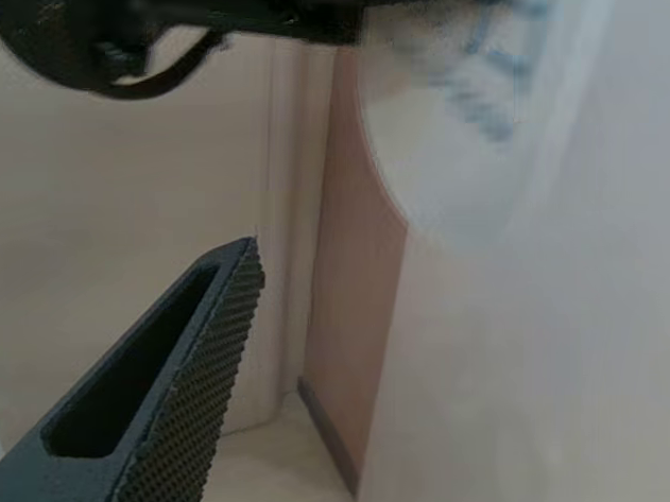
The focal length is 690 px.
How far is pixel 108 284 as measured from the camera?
0.980m

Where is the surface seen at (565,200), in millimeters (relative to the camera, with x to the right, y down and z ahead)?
(188, -42, 545)

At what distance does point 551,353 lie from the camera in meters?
0.597

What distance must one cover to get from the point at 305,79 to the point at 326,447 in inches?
24.30

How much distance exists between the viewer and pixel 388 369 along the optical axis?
0.916 meters

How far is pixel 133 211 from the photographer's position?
93.5 centimetres

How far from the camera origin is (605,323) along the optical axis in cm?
52.6

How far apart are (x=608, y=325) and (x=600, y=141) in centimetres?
14.5

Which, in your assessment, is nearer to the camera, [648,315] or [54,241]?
[648,315]

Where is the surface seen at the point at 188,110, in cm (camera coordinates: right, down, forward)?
(-17.2, -16.7, 88.0)

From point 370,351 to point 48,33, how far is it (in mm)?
775

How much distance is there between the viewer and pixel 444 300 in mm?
757

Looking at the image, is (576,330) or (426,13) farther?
(576,330)

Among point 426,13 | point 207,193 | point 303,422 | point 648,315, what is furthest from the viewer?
point 303,422

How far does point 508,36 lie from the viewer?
0.159 meters

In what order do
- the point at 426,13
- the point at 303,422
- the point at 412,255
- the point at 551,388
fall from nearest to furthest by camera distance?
the point at 426,13, the point at 551,388, the point at 412,255, the point at 303,422

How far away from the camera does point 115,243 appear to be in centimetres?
95.3

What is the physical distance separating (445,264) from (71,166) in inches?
18.22

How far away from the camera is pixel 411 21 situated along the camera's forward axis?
0.639ft

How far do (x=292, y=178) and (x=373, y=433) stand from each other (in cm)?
38.3

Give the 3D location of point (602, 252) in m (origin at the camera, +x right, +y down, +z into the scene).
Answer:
(0.209, 0.000, 0.516)

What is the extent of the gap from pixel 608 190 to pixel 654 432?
0.192m
